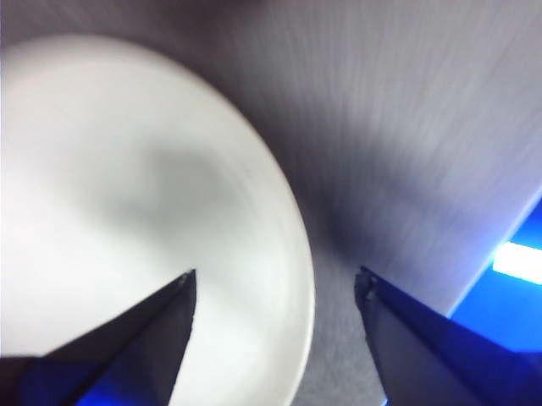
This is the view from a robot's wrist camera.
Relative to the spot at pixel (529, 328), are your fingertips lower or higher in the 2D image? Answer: higher
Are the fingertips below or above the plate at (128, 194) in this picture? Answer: below
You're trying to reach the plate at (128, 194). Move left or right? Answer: left
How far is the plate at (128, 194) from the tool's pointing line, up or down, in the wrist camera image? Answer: up by 0.6 in
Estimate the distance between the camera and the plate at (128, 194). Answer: about 6.6 in
